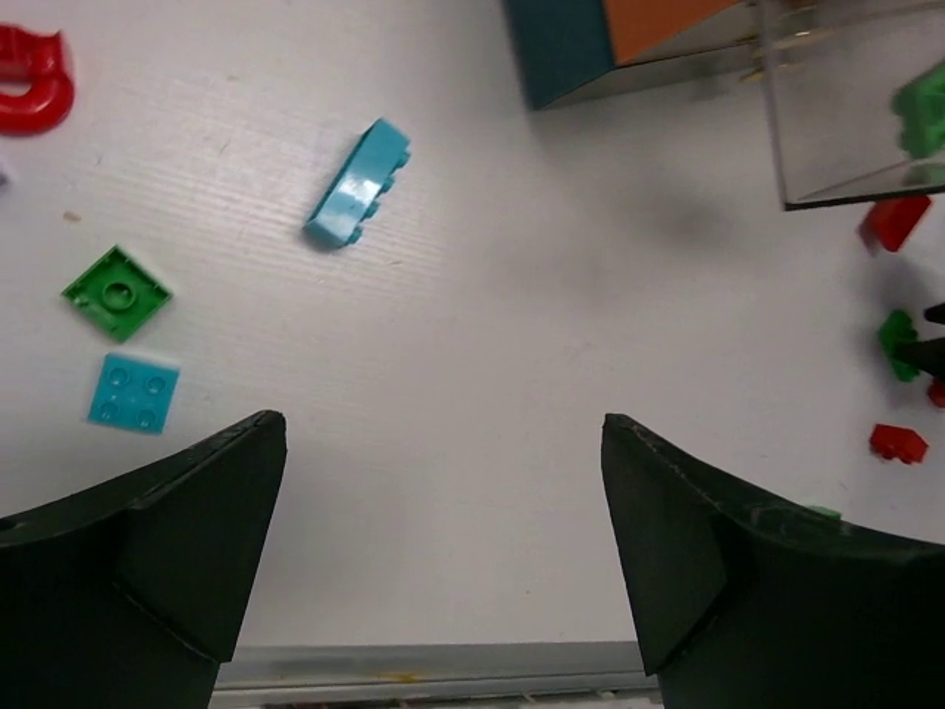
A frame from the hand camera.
**Question:** With left and right reversed by mistake, which of the green brick at (920, 99) or the green lego at (115, 294) would be picked as 'the one on the left'?
(1) the green lego
(2) the green brick
**Answer:** 2

**Question:** A puck slides from the green brick at (920, 99) horizontally toward the right border of the image. Will it go over the image's central vertical line?
(1) yes
(2) no
**Answer:** 2

**Question:** Trimming the image from the top edge downward, which of the green lego at (115, 294) or the green brick at (920, 99) stays visible longer?
(1) the green brick
(2) the green lego
**Answer:** 2

